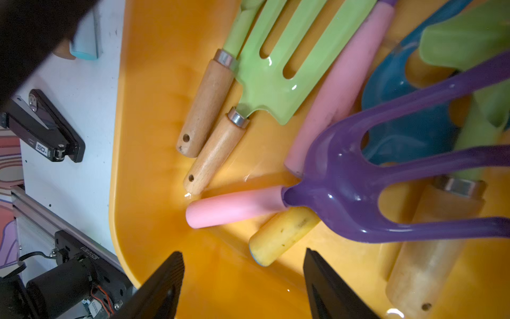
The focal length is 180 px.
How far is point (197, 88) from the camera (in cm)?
16.7
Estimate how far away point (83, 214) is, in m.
0.29
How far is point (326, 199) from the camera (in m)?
0.12
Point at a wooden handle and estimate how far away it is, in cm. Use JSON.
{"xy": [218, 76], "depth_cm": 14.4}
